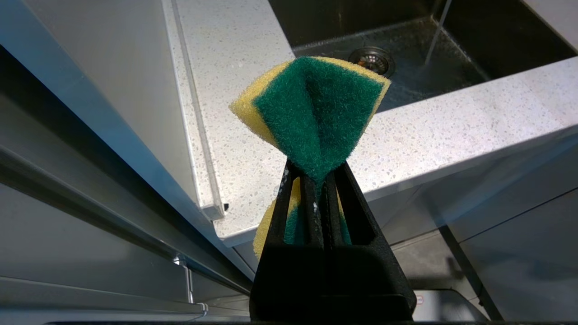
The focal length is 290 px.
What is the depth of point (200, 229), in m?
0.315
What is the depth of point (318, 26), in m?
0.732
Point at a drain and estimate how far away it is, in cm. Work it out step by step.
Pixel: (368, 57)
Edges: (354, 50), (394, 67)
Span in the image = sqrt((394 - 354)^2 + (67 - 50)^2) = 43 px
Real span: about 11.1 cm
Depth = focal length * real span / span in the image = 290 * 11.1 / 43 = 74.9 cm
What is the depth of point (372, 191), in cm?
34.2
